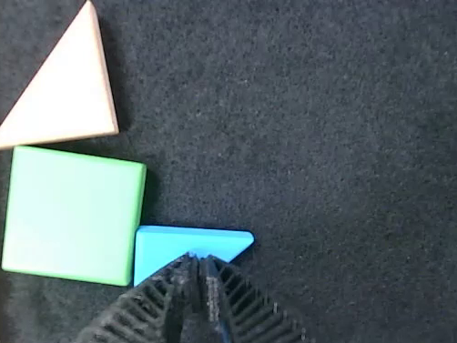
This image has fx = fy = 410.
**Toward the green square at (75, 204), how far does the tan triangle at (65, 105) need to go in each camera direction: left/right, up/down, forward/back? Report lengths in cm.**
right 0.3, down 2.8 and back 0.0

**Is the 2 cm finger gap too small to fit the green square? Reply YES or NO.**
YES

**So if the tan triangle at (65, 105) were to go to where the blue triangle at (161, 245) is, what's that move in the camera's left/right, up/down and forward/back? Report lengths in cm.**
right 2.7, down 4.0 and forward 0.4

